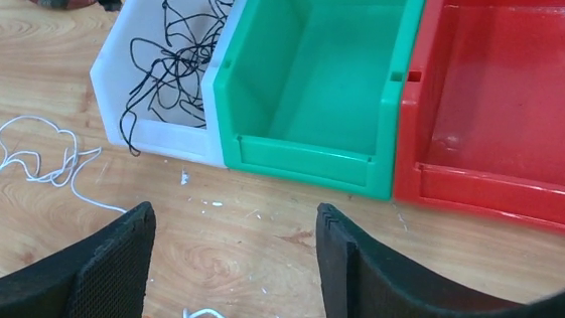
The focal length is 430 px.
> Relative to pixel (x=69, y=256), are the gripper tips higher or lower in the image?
higher
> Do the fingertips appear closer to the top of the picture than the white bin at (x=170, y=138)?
no
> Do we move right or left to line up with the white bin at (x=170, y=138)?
left
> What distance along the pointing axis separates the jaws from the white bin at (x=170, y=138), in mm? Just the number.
149
